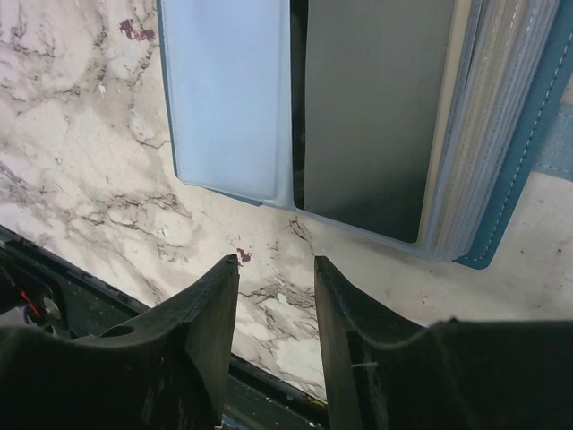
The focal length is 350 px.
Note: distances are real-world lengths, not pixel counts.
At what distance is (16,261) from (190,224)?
324 mm

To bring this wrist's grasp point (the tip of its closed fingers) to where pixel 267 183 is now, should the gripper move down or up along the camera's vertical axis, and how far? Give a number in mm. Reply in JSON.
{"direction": "up", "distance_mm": 35}

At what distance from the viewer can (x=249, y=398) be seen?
0.277 meters

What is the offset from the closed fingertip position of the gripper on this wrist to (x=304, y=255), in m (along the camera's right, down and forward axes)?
(0.014, 0.000, 0.034)

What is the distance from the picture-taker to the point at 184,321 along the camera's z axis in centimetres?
8.1

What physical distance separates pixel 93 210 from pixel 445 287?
258 mm

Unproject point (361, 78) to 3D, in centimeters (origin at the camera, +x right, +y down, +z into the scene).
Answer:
(2.3, -4.4, 11.1)

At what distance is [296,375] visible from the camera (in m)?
0.230

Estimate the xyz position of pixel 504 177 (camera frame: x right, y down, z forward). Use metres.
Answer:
(0.072, -0.013, 0.116)

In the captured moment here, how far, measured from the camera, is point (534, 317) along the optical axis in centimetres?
13.6

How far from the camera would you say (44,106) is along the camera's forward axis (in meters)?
0.251

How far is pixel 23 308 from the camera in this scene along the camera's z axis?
44.9 cm

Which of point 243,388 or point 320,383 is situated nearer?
point 320,383

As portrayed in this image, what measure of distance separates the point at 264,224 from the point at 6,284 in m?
0.398

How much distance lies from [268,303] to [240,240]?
0.142 feet

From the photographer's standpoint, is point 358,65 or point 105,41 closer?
point 358,65

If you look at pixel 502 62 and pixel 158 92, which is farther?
pixel 158 92

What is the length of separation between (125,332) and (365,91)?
0.311 ft

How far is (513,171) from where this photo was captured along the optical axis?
0.114 meters

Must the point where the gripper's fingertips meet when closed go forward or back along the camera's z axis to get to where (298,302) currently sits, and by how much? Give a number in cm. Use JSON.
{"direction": "forward", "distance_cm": 5.1}

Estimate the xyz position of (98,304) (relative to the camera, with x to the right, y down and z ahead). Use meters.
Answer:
(-0.193, 0.088, 0.353)

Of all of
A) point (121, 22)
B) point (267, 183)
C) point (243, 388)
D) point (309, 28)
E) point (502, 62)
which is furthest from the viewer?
point (243, 388)

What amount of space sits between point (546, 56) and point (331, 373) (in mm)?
106

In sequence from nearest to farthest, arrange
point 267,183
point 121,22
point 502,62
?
point 502,62
point 267,183
point 121,22

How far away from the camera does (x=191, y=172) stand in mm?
170

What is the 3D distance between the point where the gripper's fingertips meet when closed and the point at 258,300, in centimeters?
7.7

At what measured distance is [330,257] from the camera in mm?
175
